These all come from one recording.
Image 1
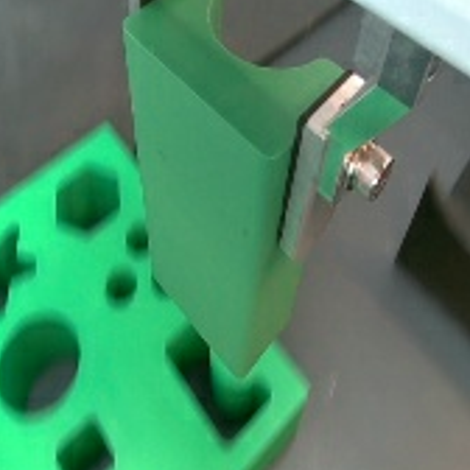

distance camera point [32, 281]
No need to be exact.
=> Approximately 292 mm.
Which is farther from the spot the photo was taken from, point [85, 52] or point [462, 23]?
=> I'd go with point [85, 52].
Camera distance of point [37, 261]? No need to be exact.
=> It's roughly 299 mm from the lens.
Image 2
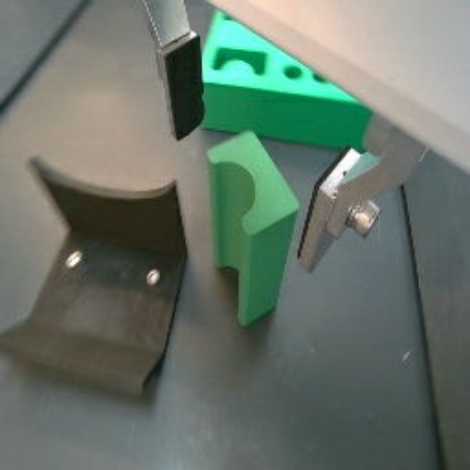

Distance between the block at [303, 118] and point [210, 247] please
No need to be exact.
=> Approximately 152 mm.
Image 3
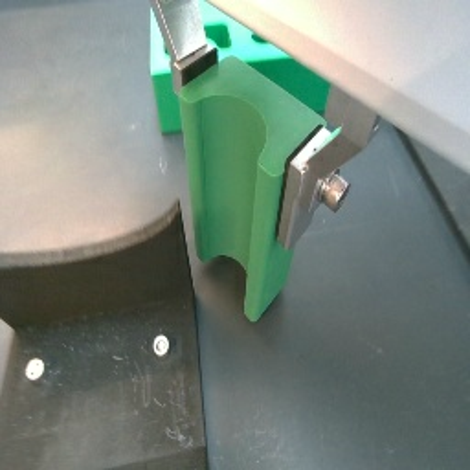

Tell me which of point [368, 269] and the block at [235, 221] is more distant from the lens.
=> Point [368, 269] sits farther back.
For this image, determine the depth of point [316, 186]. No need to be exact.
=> I'd say 110 mm.
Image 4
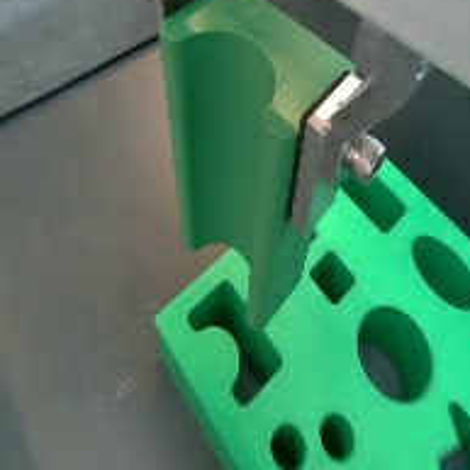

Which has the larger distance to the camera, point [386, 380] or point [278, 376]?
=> Point [386, 380] is the farther one.
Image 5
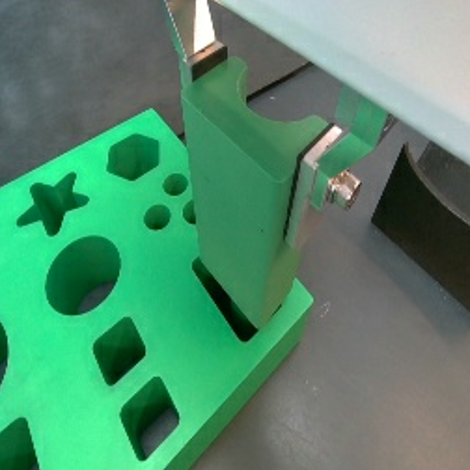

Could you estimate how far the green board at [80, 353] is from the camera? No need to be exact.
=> The depth is 184 mm.
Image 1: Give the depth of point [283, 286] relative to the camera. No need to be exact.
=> Around 176 mm.
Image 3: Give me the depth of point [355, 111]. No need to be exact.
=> That's 88 mm.
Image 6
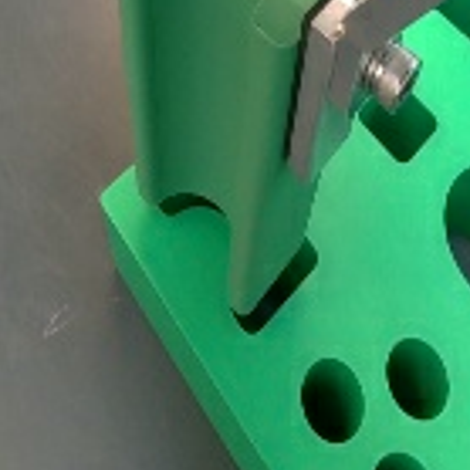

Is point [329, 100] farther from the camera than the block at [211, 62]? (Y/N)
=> N
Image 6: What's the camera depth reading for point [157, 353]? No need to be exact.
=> Looks like 247 mm.
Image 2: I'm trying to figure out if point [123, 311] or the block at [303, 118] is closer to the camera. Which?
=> Point [123, 311].
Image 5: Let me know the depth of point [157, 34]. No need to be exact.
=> Around 345 mm.
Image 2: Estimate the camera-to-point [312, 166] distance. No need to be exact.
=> Roughly 323 mm from the viewpoint.
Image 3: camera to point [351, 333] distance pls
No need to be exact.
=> Maybe 193 mm.
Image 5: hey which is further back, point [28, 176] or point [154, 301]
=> That's point [28, 176].
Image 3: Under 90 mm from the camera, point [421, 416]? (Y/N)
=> N
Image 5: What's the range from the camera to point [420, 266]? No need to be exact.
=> Looks like 285 mm.
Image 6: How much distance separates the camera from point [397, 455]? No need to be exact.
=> That's 191 mm.
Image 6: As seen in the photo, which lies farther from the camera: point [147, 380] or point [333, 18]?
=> Point [147, 380] is further.
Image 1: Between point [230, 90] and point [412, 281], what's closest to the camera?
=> Point [230, 90] is in front.
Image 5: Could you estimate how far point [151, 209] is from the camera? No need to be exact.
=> Close to 248 mm.
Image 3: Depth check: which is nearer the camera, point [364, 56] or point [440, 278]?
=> The nearer one is point [364, 56].
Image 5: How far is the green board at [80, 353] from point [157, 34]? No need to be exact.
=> I get 285 mm.
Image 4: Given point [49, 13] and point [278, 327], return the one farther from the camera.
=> Point [49, 13].
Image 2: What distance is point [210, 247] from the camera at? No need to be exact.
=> 277 mm, roughly.
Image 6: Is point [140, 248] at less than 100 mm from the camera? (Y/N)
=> N
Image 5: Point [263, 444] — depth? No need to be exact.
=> Roughly 206 mm from the viewpoint.
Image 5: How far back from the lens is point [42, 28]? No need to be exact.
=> 290 mm.
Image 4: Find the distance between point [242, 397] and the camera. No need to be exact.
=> 294 mm, roughly.
